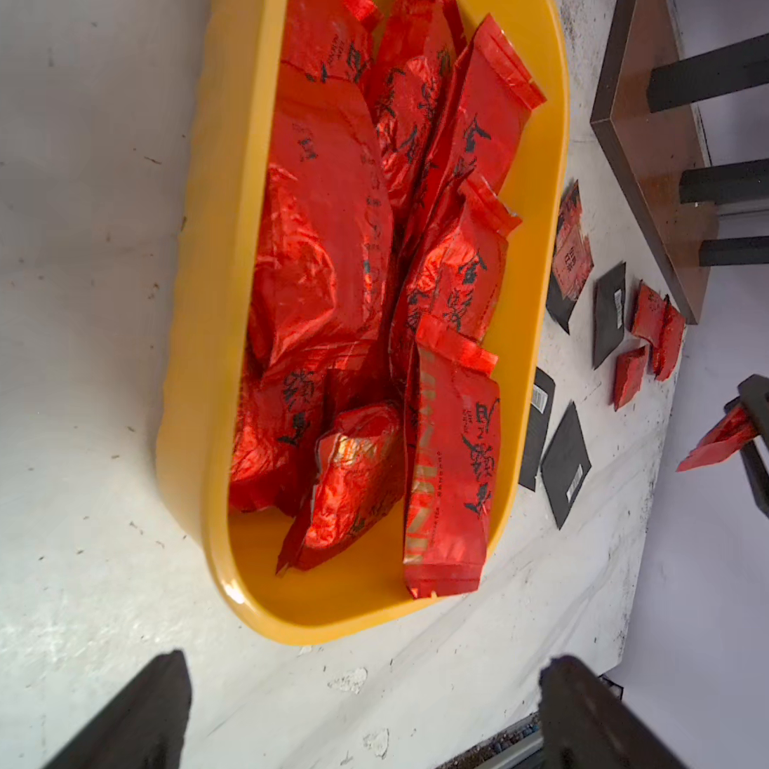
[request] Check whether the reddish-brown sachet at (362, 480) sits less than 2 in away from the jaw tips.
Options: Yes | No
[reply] No
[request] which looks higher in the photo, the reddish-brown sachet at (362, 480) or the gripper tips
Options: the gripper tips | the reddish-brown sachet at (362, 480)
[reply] the reddish-brown sachet at (362, 480)
